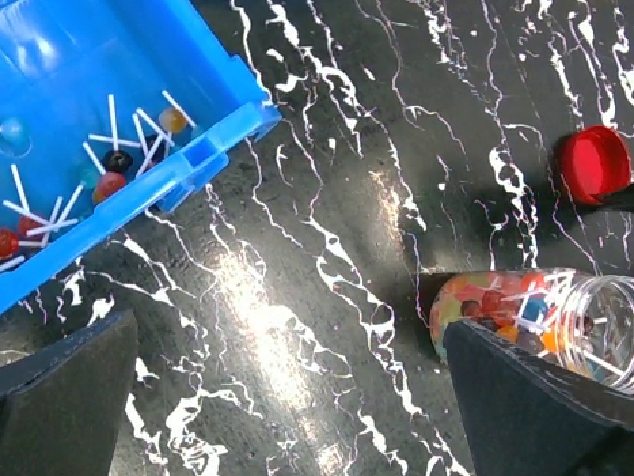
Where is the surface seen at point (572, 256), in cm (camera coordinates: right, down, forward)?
(20.9, 1.5, 43.6)

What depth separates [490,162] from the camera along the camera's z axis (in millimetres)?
412

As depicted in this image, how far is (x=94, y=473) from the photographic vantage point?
117mm

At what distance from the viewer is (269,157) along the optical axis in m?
0.34

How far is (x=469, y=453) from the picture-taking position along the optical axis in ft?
1.25

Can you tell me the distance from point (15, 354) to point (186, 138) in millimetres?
153

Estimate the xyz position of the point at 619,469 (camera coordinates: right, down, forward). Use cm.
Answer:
(4.2, 3.2, 7.3)

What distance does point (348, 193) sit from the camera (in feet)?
1.19

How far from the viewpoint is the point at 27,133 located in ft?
0.92

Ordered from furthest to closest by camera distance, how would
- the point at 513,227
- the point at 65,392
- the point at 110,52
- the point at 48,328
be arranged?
the point at 513,227 → the point at 110,52 → the point at 48,328 → the point at 65,392

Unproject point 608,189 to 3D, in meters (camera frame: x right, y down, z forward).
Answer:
(0.244, -0.040, 0.449)

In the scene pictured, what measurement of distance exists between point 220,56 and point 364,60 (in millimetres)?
132

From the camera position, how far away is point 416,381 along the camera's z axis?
1.212 feet

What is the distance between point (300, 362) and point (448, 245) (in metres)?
0.14

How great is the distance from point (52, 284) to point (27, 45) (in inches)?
5.26

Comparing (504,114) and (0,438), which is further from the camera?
(504,114)

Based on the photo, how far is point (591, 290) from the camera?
290 millimetres

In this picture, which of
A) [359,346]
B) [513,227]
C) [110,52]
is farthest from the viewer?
[513,227]

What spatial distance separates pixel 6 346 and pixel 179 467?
0.12 metres

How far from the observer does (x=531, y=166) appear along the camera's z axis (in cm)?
42.8

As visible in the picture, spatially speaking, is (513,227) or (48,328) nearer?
(48,328)

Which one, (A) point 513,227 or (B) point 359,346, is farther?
(A) point 513,227

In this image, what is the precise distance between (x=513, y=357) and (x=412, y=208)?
277 millimetres
